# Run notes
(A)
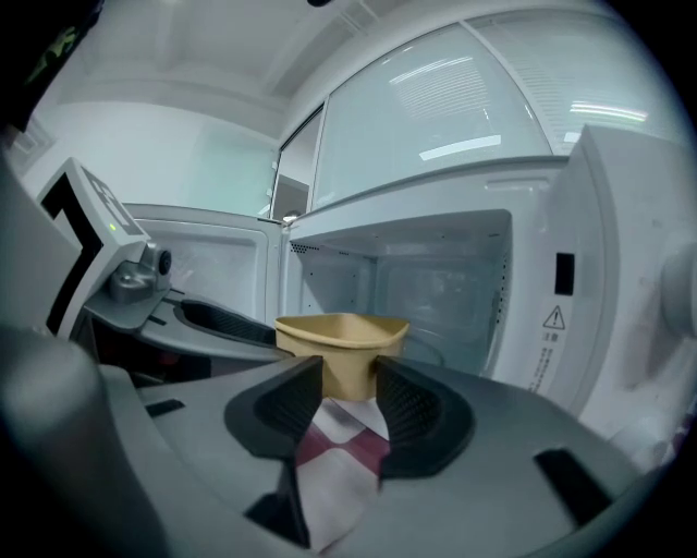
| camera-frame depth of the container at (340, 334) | 23 centimeters |
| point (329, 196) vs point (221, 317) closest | point (221, 317) |
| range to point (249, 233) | 23 centimeters |
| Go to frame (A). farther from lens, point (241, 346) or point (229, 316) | point (229, 316) |
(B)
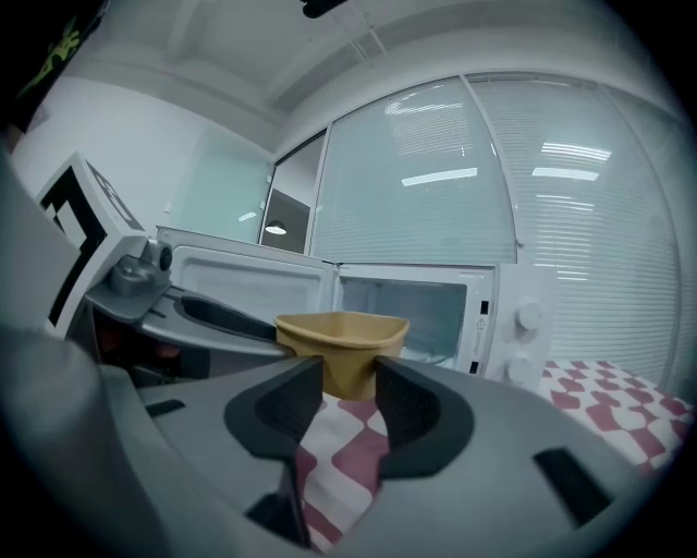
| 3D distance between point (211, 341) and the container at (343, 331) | 18 centimeters |
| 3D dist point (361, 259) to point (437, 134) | 80 centimeters |
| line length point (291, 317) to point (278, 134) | 274 centimeters |
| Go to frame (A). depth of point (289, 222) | 27 centimeters |
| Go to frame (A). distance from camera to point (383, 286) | 45 centimeters |
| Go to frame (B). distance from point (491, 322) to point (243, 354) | 32 centimeters |
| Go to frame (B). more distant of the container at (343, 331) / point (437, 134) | point (437, 134) |
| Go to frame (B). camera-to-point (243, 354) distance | 8 centimeters |
